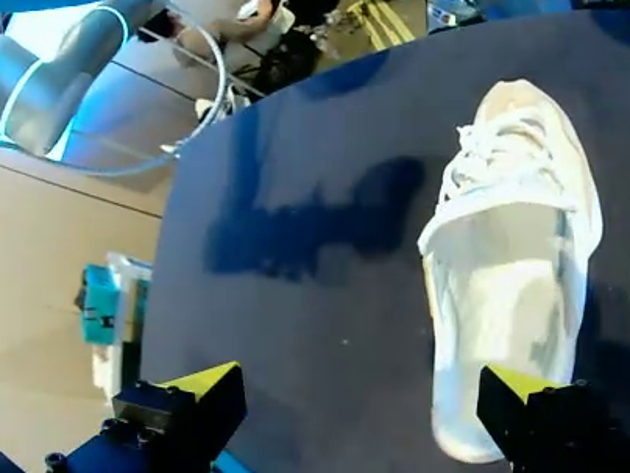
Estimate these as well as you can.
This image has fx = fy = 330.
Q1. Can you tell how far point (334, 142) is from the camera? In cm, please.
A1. 43.0

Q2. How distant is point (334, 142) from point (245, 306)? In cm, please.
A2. 26.9

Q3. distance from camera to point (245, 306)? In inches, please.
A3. 19.0

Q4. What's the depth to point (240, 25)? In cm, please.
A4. 151.8

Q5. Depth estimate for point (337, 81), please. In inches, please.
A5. 18.2

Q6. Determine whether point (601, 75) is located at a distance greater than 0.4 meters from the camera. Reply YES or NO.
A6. NO

